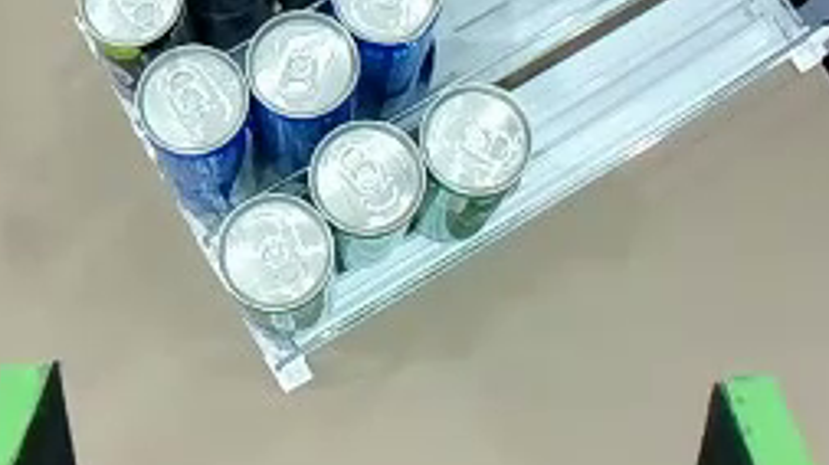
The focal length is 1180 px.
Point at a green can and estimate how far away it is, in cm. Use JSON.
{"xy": [473, 139], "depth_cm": 52.4}
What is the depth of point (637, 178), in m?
0.665
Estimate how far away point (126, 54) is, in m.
0.568
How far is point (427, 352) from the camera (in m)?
0.633
